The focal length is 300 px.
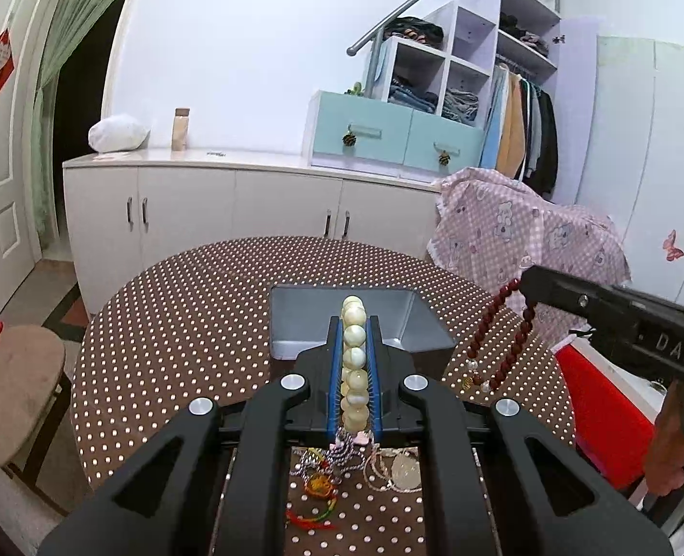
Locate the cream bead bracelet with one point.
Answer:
(355,363)

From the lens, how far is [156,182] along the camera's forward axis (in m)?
0.85

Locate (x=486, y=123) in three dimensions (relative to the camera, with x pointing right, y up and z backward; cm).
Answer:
(63.2, 66.9, -106.5)

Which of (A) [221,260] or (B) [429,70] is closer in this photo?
(A) [221,260]

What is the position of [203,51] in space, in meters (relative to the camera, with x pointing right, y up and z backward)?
(-0.673, 1.038, -0.982)

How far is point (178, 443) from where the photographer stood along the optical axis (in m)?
0.06

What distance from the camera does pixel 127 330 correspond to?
0.25 m

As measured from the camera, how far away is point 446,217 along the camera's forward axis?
3.598 feet

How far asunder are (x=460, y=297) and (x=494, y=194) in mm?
656

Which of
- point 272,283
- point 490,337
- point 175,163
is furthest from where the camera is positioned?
point 175,163

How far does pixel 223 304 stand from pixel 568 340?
1.22 m

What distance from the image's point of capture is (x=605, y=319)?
0.09 metres

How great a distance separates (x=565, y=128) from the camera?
1.05 metres

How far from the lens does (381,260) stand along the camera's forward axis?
0.51 metres

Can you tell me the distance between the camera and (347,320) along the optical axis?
120mm

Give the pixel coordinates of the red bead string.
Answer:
(499, 339)

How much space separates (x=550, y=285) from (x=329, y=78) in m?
1.42

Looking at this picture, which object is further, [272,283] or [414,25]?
[414,25]

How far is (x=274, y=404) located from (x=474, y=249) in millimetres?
1069
